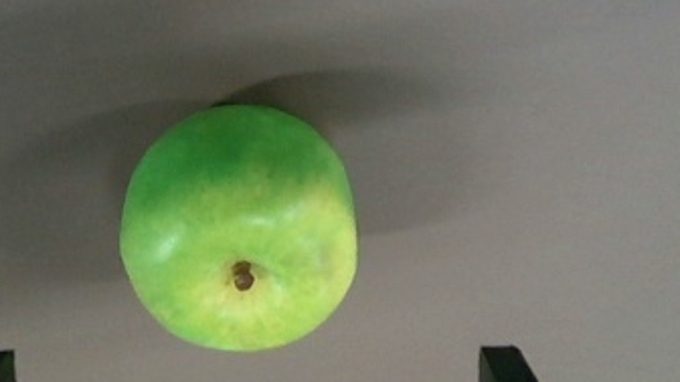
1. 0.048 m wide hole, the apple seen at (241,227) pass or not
No.
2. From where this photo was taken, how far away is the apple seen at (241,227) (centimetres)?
Depth: 24.4 cm.
